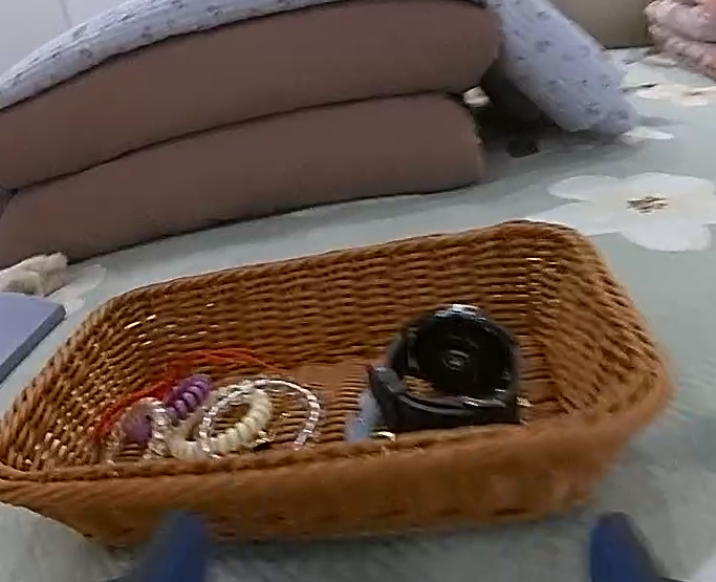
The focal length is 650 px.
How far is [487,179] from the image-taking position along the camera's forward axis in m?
0.674

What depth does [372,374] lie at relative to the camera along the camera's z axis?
0.271 meters

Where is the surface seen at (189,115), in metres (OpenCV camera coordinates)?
(-0.186, -0.194, 0.676)

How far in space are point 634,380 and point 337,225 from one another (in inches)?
17.62

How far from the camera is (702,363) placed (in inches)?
11.96

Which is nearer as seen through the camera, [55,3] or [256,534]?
[256,534]

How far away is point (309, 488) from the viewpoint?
205 mm

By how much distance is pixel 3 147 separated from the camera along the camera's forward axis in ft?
2.280

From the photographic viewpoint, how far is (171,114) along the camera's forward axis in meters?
0.675

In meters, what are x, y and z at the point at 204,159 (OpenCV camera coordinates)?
(-0.168, -0.145, 0.686)

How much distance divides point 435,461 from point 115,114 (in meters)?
0.620

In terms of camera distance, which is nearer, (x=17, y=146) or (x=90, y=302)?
(x=90, y=302)

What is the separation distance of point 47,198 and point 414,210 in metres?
0.450

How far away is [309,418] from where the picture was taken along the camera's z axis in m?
0.300

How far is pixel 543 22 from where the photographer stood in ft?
2.095

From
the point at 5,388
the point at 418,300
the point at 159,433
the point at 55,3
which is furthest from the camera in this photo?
the point at 55,3

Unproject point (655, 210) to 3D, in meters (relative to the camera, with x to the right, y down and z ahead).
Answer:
(0.252, -0.073, 0.505)

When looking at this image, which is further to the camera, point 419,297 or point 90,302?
point 90,302

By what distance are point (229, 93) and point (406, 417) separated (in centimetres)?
51.5

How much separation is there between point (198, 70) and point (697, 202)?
20.35 inches

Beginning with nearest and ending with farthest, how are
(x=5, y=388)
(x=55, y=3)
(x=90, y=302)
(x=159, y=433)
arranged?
(x=159, y=433)
(x=5, y=388)
(x=90, y=302)
(x=55, y=3)

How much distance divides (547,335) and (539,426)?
0.143 metres

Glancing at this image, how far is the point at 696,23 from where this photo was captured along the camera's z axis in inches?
41.78
